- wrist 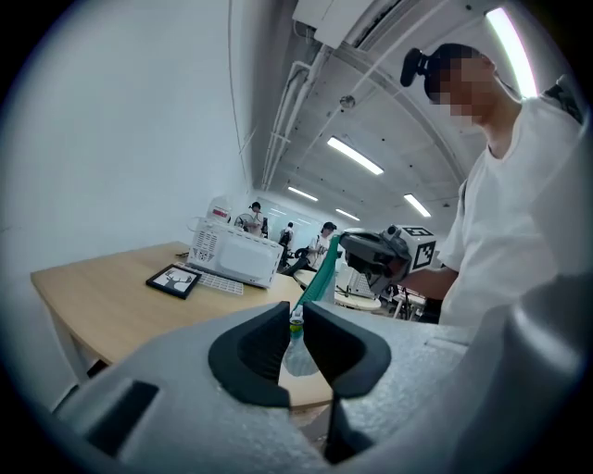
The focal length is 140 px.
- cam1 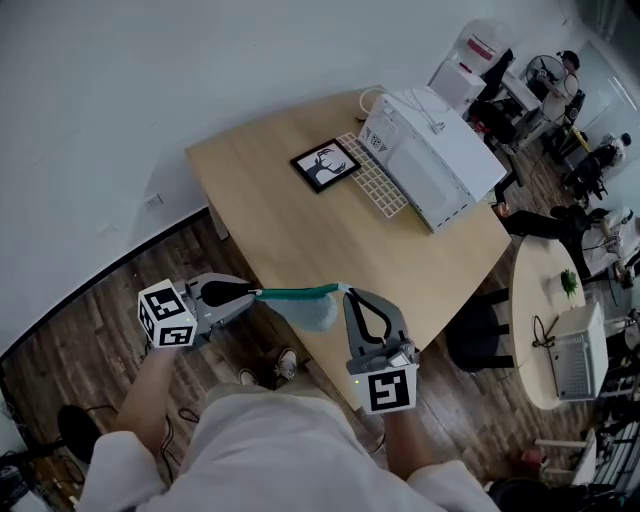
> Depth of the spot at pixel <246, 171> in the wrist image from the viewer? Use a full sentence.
Looking through the camera, the spot at pixel <246, 171> in the wrist image is about 10.2 feet away.
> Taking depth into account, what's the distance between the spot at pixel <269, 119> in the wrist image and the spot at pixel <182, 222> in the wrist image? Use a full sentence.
The real-world distance between the spot at pixel <269, 119> in the wrist image and the spot at pixel <182, 222> in the wrist image is approximately 9.5 feet.
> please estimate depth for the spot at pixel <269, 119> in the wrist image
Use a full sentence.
The spot at pixel <269, 119> in the wrist image sits 8.5 feet from the camera.
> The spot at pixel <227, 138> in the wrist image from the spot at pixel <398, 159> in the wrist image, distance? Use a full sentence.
Going straight from the spot at pixel <227, 138> in the wrist image to the spot at pixel <398, 159> in the wrist image covers 11.5 feet.
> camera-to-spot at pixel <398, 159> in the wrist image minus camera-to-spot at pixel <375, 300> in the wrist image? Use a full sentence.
The range offset of the spot at pixel <398, 159> in the wrist image beyond the spot at pixel <375, 300> in the wrist image is 4.6 feet.
